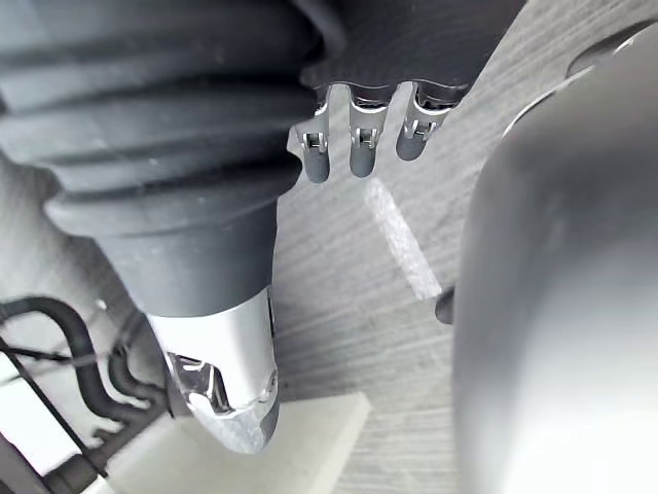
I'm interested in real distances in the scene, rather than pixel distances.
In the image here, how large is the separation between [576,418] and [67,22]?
134mm

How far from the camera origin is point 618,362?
0.071 metres

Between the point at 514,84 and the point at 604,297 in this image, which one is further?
the point at 514,84

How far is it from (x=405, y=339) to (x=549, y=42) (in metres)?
0.597

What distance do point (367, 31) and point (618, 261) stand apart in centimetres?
7.9

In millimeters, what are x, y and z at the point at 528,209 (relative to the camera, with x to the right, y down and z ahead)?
(59, -14, 89)

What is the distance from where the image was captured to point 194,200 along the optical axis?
77mm

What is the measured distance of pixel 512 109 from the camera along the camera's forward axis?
0.488 m

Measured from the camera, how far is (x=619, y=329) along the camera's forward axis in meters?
0.072

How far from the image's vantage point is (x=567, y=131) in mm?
87

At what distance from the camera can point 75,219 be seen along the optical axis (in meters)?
0.079

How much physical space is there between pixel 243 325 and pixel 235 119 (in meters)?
0.072

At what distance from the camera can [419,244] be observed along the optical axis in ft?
2.135

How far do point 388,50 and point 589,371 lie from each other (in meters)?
0.088

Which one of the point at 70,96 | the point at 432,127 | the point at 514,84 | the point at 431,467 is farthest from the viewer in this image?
the point at 431,467

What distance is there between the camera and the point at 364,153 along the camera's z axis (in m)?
0.160

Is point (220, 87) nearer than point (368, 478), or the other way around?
point (220, 87)

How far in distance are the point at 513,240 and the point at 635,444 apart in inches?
2.22

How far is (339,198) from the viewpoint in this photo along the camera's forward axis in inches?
27.24

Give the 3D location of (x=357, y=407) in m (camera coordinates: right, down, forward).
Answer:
(0.105, 0.420, 0.887)

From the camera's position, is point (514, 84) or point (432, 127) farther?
point (514, 84)

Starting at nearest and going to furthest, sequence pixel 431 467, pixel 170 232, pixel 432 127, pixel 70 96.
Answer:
pixel 70 96 → pixel 170 232 → pixel 432 127 → pixel 431 467

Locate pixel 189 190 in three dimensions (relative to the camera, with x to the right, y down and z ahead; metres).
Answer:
(-0.032, -0.017, 0.076)
